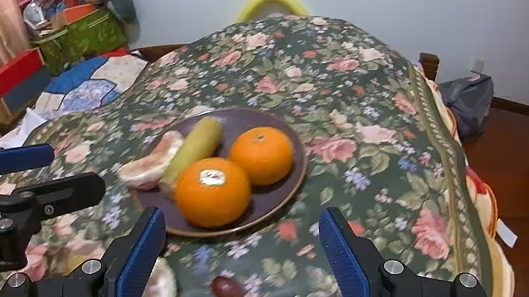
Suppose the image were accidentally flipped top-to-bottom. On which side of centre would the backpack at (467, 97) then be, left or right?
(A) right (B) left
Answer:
A
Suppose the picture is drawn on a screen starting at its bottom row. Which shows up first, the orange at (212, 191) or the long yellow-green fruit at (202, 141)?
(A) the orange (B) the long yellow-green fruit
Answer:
A
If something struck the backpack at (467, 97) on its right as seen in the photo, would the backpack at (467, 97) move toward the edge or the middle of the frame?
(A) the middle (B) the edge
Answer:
A
